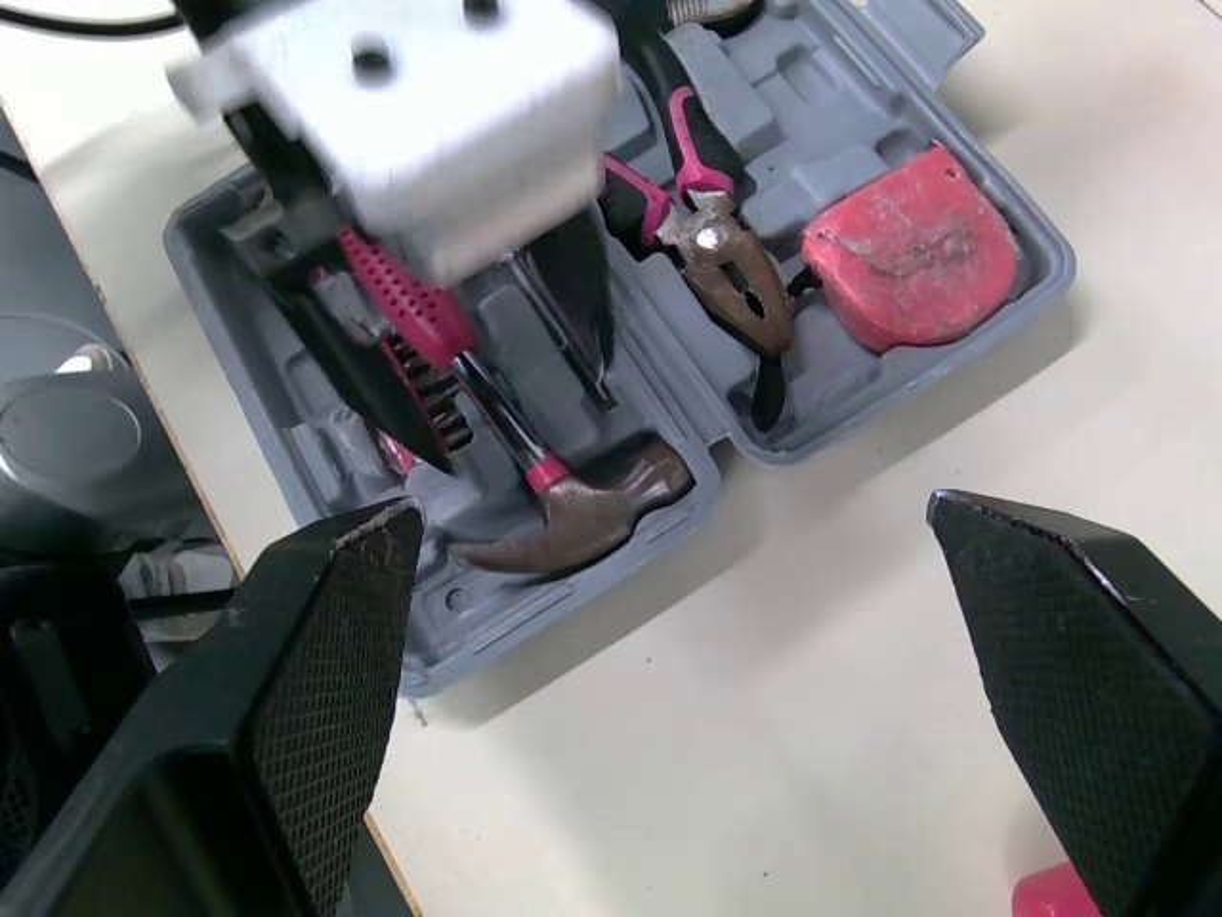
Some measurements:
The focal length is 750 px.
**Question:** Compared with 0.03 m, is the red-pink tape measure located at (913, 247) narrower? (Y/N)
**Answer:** N

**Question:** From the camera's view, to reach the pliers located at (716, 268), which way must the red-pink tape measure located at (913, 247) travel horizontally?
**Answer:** Left

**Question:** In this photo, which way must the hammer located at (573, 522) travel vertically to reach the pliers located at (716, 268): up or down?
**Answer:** Up

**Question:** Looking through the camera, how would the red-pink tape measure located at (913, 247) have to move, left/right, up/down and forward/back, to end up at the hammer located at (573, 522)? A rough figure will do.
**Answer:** Left: 0.11 m, down: 0.09 m and back: 0.01 m

